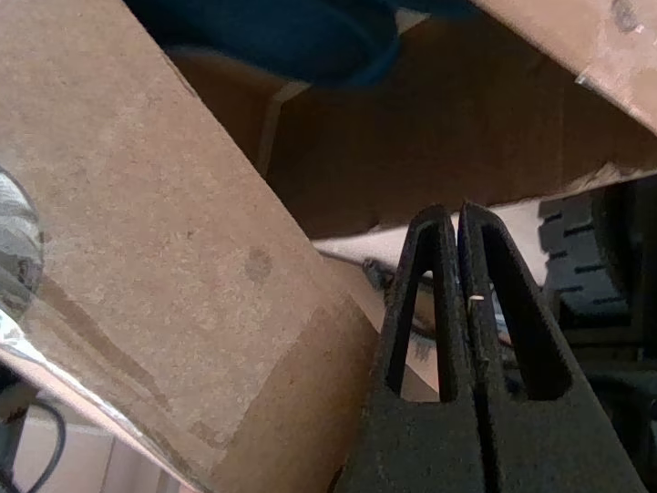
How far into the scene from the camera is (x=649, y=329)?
320mm

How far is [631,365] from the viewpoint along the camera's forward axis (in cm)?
30.0

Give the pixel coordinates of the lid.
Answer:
(93,183)

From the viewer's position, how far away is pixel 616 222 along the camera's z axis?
33.9cm

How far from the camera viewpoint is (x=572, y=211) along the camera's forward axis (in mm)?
345
